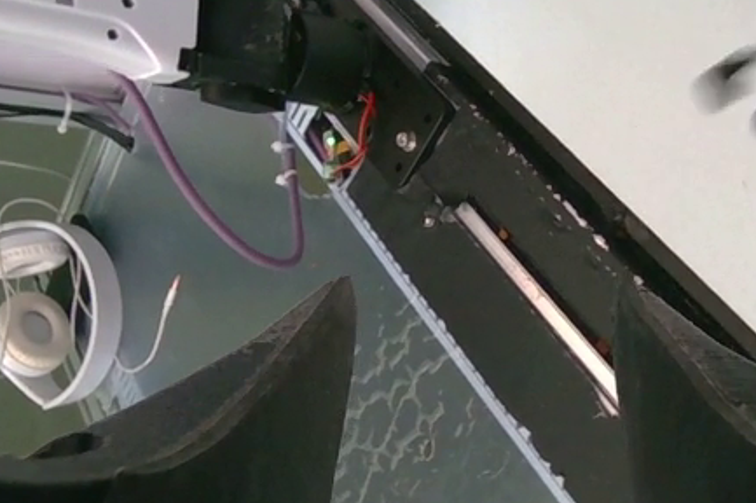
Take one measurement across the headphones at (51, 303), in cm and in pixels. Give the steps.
Actual span ≈ 19.2 cm
Endpoints: (47, 223), (57, 406)
Apparent span = sqrt((57 - 47)^2 + (406 - 223)^2) = 183 px
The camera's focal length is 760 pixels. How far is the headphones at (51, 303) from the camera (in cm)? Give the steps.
Distance from the camera = focal length * actual span / apparent span = 760 * 19.2 / 183 = 79.7 cm
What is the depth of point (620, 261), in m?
0.408
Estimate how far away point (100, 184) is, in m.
0.821
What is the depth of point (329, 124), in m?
0.570
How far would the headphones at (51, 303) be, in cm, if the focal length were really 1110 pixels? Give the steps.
Distance from the camera = focal length * actual span / apparent span = 1110 * 19.2 / 183 = 116.5 cm
